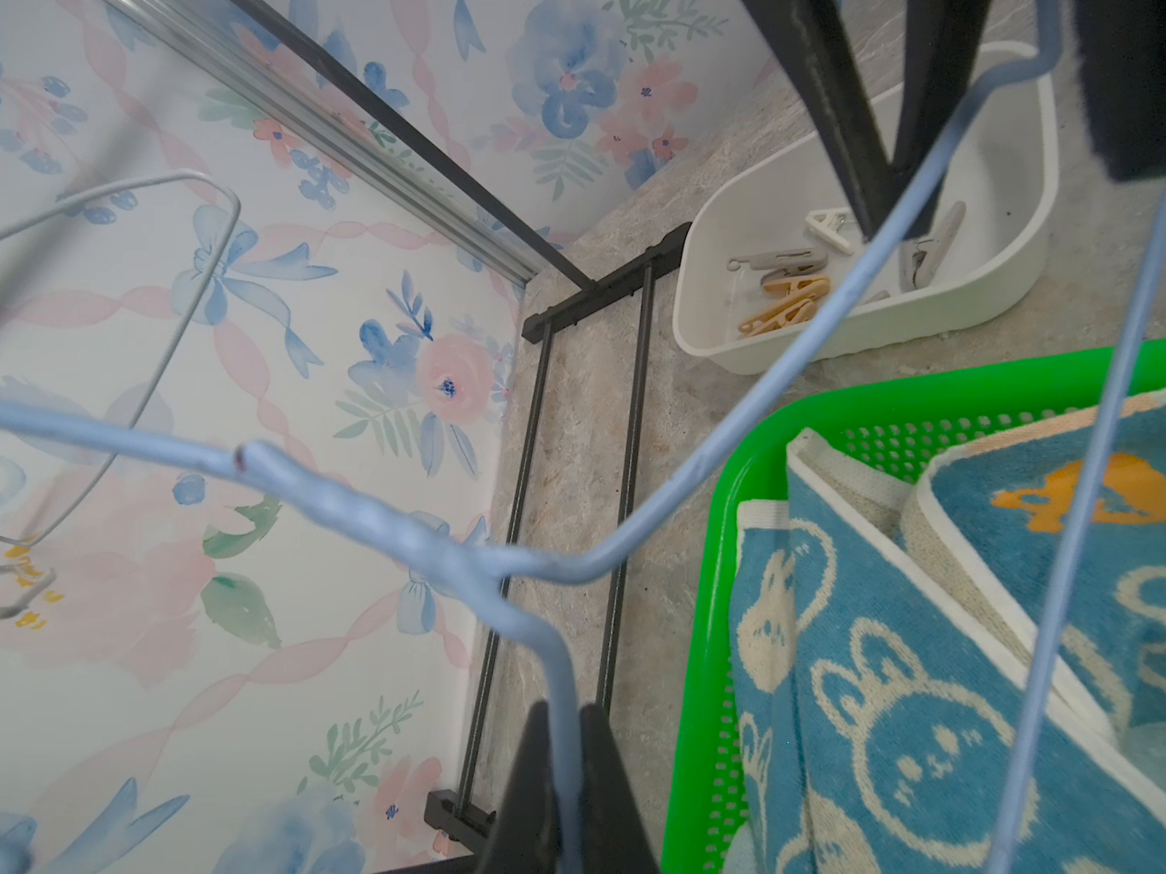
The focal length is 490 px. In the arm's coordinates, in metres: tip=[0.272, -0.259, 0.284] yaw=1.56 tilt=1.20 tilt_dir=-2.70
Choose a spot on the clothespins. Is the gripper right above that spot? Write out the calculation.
Clothespins: pixel (789, 307)
Where the gripper would land: (862, 734)
Offset right in the image: about -0.028 m
Offset up in the image: about 0.294 m
Image right, in the arm's axes = (cos(yaw), sin(yaw)) = (cos(1.56), sin(1.56)) = (0.011, 1.000)
Image up, in the arm's axes = (-sin(yaw), cos(yaw)) = (-1.000, 0.011)
Move = offset right * image right + offset up * image up = -0.028 * (0.011, 1.000) + 0.294 * (-1.000, 0.011) = (-0.294, -0.025) m
Target = tip + move = (0.272, -0.259) + (-0.294, -0.025) = (-0.022, -0.284) m
Length of the move = sqrt((-0.294)^2 + (-0.025)^2) = 0.295 m
Lined up (within 0.02 m)? 0.295 >= 0.02, so no
